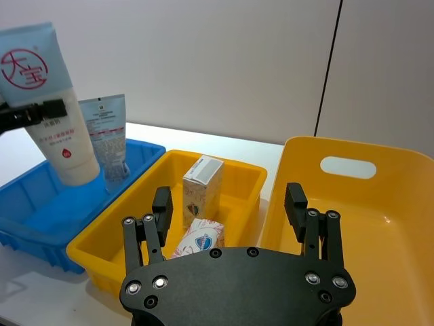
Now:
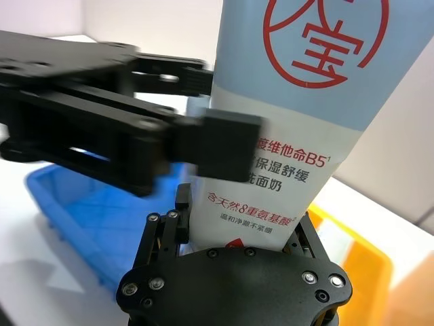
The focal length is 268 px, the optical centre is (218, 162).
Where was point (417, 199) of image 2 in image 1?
[291, 132]
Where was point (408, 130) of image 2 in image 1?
[259, 85]
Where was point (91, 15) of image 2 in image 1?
out of view
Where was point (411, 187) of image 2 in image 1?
[283, 125]
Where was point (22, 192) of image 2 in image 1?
out of view
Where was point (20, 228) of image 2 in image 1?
out of view
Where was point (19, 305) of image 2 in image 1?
out of view
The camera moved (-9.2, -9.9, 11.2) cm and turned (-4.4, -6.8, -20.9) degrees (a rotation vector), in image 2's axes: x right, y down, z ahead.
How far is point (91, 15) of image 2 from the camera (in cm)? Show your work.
Same point in image 1: out of view, so can't triangulate
Estimated depth ~ 74.0 cm
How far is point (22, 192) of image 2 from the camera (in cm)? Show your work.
Same point in image 1: out of view, so can't triangulate
Estimated depth ~ 33.8 cm
